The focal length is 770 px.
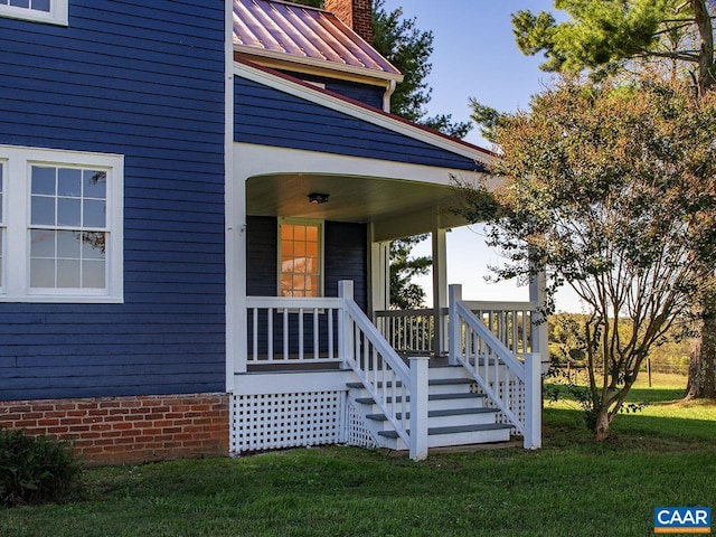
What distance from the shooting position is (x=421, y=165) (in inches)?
398

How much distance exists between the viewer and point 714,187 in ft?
29.1

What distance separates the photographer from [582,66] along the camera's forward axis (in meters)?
15.7

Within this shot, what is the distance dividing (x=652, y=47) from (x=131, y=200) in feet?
38.9

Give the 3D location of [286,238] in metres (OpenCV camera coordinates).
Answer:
(-1.22, -0.51, 13.15)

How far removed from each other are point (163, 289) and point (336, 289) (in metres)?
5.39

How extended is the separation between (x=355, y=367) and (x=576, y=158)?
363cm

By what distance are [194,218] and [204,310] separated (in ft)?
3.37

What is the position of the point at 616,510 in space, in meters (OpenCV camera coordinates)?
(2.06, 1.93, 6.11)

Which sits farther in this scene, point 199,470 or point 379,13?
point 379,13

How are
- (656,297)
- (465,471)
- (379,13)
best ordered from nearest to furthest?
(465,471)
(656,297)
(379,13)

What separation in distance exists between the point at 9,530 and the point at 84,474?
7.12ft

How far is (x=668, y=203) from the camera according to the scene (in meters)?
8.77

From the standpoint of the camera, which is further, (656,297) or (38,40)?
(656,297)

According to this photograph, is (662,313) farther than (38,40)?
Yes

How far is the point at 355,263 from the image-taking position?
1368 centimetres

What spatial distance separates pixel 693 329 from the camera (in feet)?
31.7

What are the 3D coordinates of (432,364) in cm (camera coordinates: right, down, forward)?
(106, 137, 1099)

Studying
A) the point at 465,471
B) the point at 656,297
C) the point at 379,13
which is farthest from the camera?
the point at 379,13

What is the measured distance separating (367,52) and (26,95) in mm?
8018

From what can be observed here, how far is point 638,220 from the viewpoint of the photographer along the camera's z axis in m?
8.87

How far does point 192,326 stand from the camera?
8.49m

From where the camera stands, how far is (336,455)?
854 centimetres
